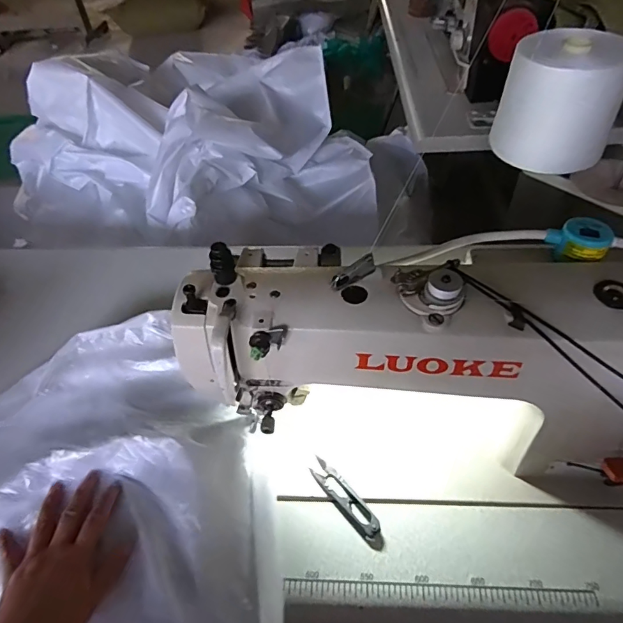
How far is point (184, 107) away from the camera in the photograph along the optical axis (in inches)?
40.43

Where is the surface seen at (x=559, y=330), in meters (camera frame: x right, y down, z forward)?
(0.185, 0.015, 0.340)

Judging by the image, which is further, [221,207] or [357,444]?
[221,207]

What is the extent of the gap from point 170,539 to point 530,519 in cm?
35.7

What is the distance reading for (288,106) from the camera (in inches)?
54.59

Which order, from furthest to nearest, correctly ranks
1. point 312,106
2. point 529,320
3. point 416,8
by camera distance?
point 416,8, point 312,106, point 529,320

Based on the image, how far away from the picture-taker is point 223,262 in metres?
0.366

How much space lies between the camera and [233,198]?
1.088m

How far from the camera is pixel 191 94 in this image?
1.040 meters

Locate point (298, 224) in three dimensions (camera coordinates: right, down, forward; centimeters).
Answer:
(-3.4, -22.5, 117.8)

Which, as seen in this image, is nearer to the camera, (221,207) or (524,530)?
(524,530)

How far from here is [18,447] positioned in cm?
52.5

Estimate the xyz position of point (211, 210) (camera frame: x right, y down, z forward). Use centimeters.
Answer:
(-23.2, -23.5, 105.8)

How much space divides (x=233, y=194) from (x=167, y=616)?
0.880 meters

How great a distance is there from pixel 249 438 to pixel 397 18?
1.615 metres

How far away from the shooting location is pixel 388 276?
1.242 feet

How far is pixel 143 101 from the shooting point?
127.6 cm

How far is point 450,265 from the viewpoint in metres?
0.368

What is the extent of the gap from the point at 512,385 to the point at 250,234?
87.4cm

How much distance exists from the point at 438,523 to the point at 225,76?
1.485 meters

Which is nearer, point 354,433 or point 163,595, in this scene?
point 163,595

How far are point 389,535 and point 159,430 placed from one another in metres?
0.275

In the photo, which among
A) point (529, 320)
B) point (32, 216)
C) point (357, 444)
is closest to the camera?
point (529, 320)
